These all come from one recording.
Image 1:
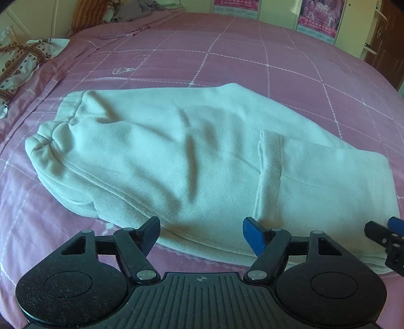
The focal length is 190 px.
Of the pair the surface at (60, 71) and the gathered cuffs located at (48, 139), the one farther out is the surface at (60, 71).
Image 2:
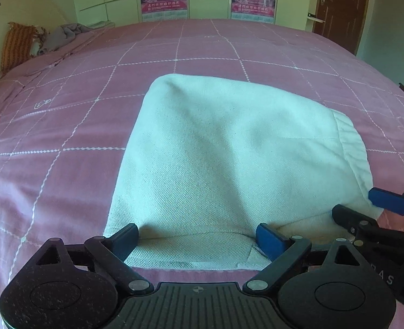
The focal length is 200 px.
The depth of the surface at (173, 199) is 16.4 cm.
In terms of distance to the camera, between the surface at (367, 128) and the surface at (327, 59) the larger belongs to the surface at (327, 59).
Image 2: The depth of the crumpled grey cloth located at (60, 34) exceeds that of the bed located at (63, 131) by 45.7 cm.
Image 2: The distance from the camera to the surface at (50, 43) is 69.6 cm.
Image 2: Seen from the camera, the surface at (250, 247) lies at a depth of 14.0 cm.
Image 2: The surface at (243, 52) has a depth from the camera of 44.7 cm.
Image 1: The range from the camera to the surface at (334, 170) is 21.7 cm.
